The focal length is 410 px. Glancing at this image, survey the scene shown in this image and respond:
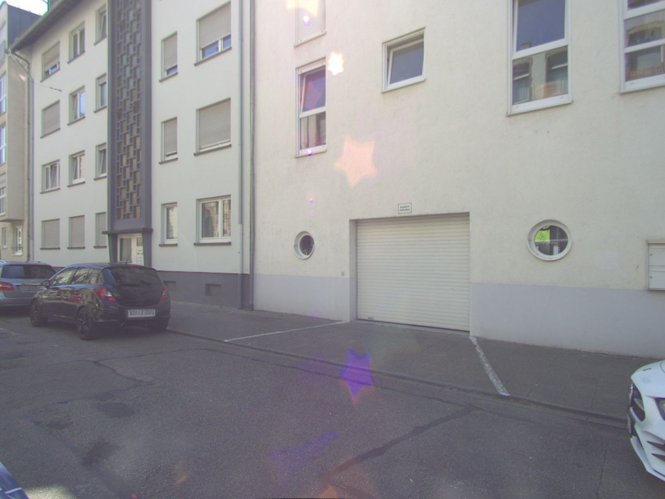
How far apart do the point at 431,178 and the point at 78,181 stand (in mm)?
16747

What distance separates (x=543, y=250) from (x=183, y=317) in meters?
8.08

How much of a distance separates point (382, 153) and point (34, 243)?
2060 cm

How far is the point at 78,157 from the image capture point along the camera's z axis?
1819 centimetres

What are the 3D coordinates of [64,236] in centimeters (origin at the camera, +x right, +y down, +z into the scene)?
(-1252, -58, 1867)

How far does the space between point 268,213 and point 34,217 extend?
56.4 feet

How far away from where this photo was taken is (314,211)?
1008 centimetres

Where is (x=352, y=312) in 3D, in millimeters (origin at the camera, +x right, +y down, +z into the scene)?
(456, 1417, 9581)

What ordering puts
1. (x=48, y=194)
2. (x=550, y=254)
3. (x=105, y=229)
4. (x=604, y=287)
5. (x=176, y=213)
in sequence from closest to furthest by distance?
1. (x=604, y=287)
2. (x=550, y=254)
3. (x=176, y=213)
4. (x=105, y=229)
5. (x=48, y=194)

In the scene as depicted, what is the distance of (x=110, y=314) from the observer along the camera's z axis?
759 cm

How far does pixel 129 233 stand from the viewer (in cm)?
1521

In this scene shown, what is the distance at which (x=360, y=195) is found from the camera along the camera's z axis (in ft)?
30.5

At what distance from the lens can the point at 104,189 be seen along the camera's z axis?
53.9 feet

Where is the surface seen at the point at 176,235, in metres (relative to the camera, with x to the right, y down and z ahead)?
(-5.18, -0.46, 13.45)

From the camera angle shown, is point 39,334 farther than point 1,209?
No

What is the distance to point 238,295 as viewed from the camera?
1148cm

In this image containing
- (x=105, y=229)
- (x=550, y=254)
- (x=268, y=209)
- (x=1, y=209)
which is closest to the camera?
(x=550, y=254)

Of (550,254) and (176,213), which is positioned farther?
(176,213)

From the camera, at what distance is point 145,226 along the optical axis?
1419 centimetres

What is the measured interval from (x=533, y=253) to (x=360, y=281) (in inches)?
146

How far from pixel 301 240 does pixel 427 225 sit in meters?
3.31

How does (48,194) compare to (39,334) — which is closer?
(39,334)

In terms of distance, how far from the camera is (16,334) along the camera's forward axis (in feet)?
25.9
